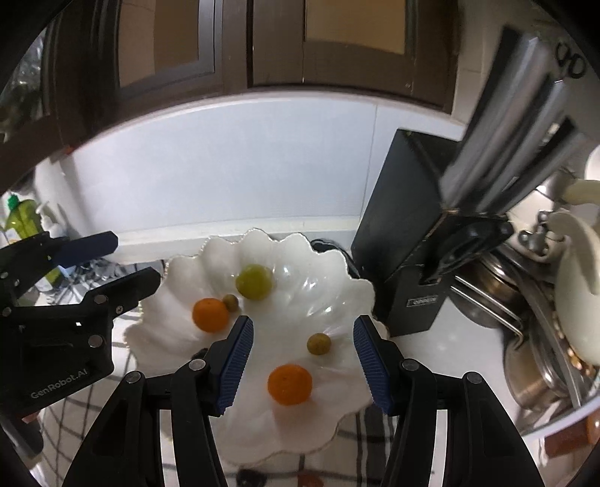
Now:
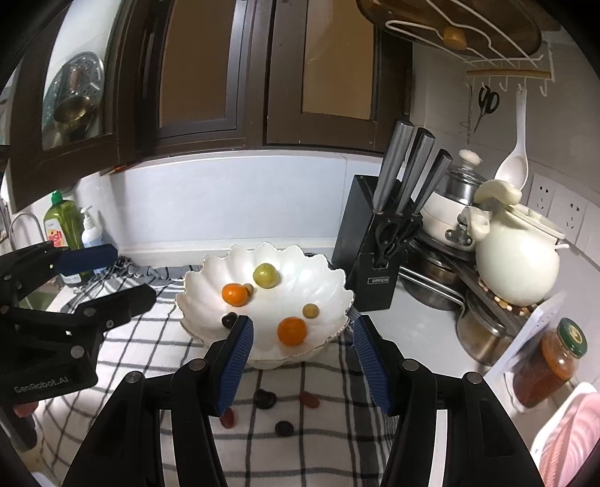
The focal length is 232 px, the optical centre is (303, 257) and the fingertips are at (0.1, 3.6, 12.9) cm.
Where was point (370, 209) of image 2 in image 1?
[435, 200]
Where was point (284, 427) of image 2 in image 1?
out of view
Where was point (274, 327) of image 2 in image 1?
[264, 380]
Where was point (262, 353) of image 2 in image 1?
[248, 420]
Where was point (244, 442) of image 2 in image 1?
out of view
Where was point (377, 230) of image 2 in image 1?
[442, 236]
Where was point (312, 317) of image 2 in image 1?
[321, 354]
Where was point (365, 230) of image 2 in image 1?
[420, 232]
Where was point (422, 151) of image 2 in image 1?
[547, 112]
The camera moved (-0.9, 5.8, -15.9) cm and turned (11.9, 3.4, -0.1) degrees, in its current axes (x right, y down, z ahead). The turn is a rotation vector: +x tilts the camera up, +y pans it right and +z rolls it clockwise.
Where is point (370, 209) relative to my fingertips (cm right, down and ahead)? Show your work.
Same point in image 1: (435, 200)
Lens distortion: too large to triangulate
Depth ≈ 30.8 cm
Right of the camera ≈ 9.3 cm
Down from the camera ≈ -6.7 cm
From the fingertips = (right, down, depth) - fingertips = (9.3, -6.7, 30.8) - (0.1, 3.6, 12.9) = (9.2, -10.3, 17.9) cm
Between the fingers? no
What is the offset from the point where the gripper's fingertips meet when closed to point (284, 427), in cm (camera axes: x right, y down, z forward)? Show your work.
Same point in image 1: out of view, so can't triangulate
Depth ≈ 21.6 cm
Right of the camera ≈ -2.2 cm
Down from the camera ≈ 19.8 cm
From the fingertips = (right, down, depth) - fingertips = (-2.2, 19.8, 21.6) - (0.1, 3.6, 12.9) = (-2.3, 16.2, 8.7) cm
Between the fingers? no
